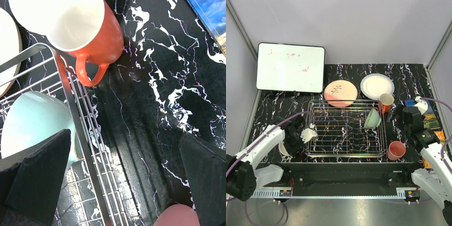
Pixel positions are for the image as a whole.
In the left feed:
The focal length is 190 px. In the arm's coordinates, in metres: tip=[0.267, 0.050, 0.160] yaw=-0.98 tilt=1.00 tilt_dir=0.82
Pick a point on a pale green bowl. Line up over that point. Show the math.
Pale green bowl: pixel (35, 128)
Going straight down, the gripper lands at: (158, 132)
Offset right in the picture ≈ -0.099 m
Offset up in the picture ≈ 0.006 m
Picture right, in the arm's axes = (cos(yaw), sin(yaw)) = (cos(-0.98), sin(-0.98)) = (0.557, -0.830)
Picture up, in the arm's axes = (-sin(yaw), cos(yaw)) = (0.830, 0.557)
Move = offset right * picture right + offset up * picture up = -0.099 * (0.557, -0.830) + 0.006 * (0.830, 0.557) = (-0.050, 0.086) m
New position = tip + move = (0.267, 0.050) + (-0.050, 0.086) = (0.217, 0.136) m
Distance to move = sqrt((-0.050)^2 + 0.086^2) = 0.099 m
Lined up to begin with (within 0.02 m)? 0.099 >= 0.02, so no
